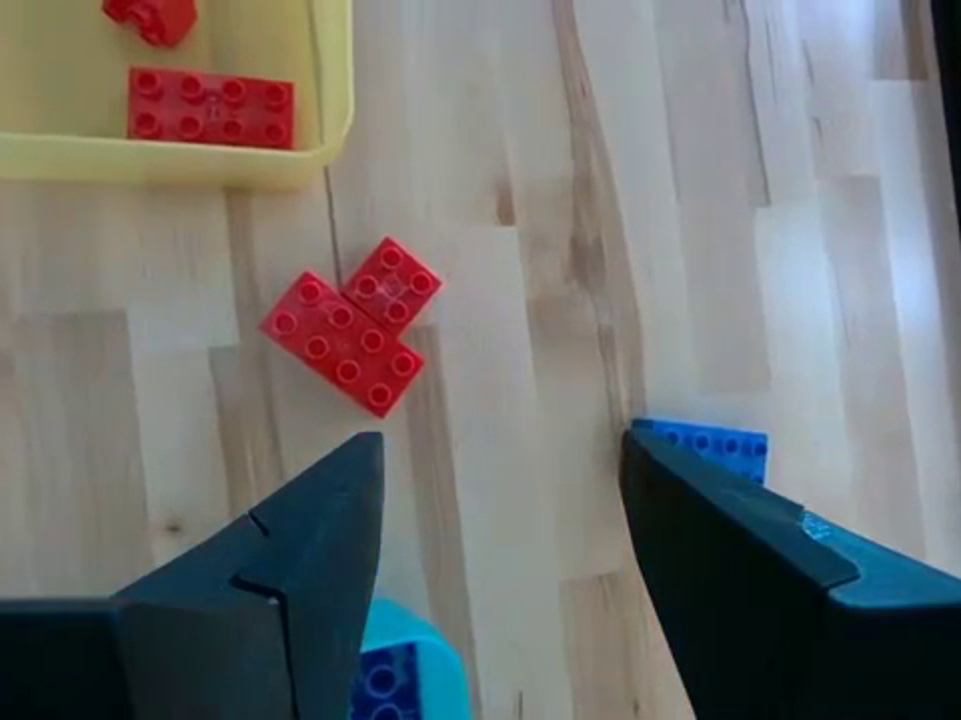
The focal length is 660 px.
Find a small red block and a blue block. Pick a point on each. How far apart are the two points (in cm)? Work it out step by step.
Small red block: pixel (391, 287), depth: about 28.0 cm
Blue block: pixel (733, 449), depth: about 31.3 cm
Offset in the image plane: about 17.6 cm
Depth offset = 31.3 - 28.0 = 3.3 cm
Distance = sqrt(offset in the image plane^2 + depth offset^2) = sqrt(17.6^2 + 3.3^2) = 17.9 cm
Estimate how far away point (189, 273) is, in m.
0.28
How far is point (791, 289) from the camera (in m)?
0.35
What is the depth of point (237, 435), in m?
0.28
